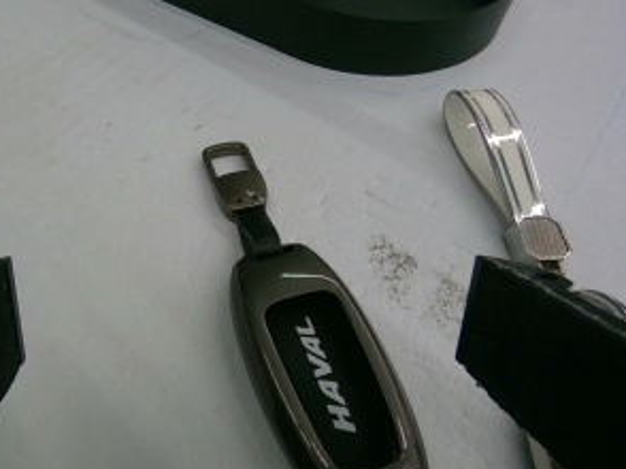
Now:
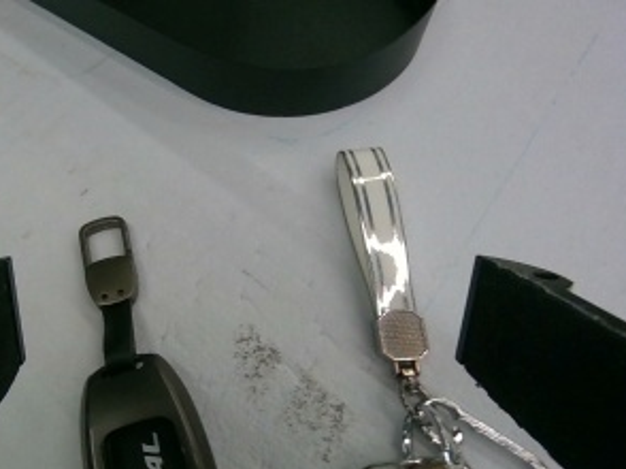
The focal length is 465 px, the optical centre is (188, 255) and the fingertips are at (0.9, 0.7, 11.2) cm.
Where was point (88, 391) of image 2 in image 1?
[239, 275]
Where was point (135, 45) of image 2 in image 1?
[238, 14]
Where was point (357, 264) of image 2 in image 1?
[478, 188]
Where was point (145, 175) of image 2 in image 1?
[257, 115]
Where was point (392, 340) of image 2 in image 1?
[533, 242]
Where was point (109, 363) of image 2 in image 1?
[254, 253]
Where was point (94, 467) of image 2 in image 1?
[257, 336]
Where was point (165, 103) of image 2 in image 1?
[267, 63]
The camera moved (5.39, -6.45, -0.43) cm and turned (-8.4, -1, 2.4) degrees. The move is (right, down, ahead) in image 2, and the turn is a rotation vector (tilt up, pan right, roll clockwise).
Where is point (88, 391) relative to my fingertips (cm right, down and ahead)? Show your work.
Same point in image 1: (239, 275)
Lens distortion: small
Without the rotation = (239, 275) rotated by (8.4, 1, -2.4) degrees = (247, 204)
Parallax in y = 204 - 391 = -187 px
Pixels from centre = 204 - 255 = -51 px
Depth = (focal length × move down - pixels from centre × move ahead) / parallax = (465 × (-6.45) - (-51) × (-0.43)) / (-187) = (-2999.25 - 21.93) / (-187) = -3021.18 / (-187) = 16.2 cm
Right of the camera = (x - centre x) × depth / focal length = (88 - 188) × 16.2 / 465 = -3.5 cm
Down from the camera = (y - centre y) × depth / focal length = (391 - 255) × 16.2 / 465 = 4.7 cm
Offset = (right, down, depth) - fingertips = (-3.5, 4.7, 16.2) - (0.9, 0.7, 11.2) = (-4.4, 4.0, 5.0) cm
Between the fingers? no
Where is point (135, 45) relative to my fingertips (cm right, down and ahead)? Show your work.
Same point in image 1: (238, 14)
Lens distortion: small
Without the rotation = (238, 14) rotated by (8.4, 1, -2.4) degrees = (239, -83)
Parallax in y = -83 - 45 = -128 px
Pixels from centre = -83 - 255 = -338 px
Depth = (focal length × move down - pixels from centre × move ahead) / parallax = (465 × (-6.45) - (-338) × (-0.43)) / (-128) = (-2999.25 - 145.34) / (-128) = -3144.59 / (-128) = 24.6 cm
Right of the camera = (x - centre x) × depth / focal length = (135 - 188) × 24.6 / 465 = -2.8 cm
Down from the camera = (y - centre y) × depth / focal length = (45 - 255) × 24.6 / 465 = -11.1 cm
Offset = (right, down, depth) - fingertips = (-2.8, -11.1, 24.6) - (0.9, 0.7, 11.2) = (-3.7, -11.8, 13.4) cm
Between the fingers? no
